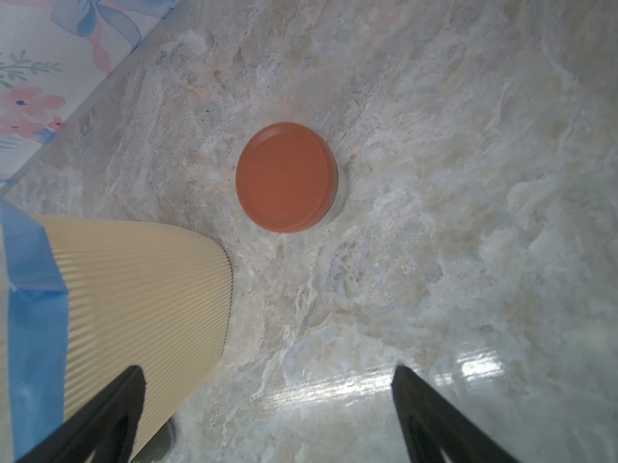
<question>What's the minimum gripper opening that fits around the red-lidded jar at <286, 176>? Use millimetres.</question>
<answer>84mm</answer>
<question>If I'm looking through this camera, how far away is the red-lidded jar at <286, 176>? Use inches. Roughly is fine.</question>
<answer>It's about 8in away.</answer>
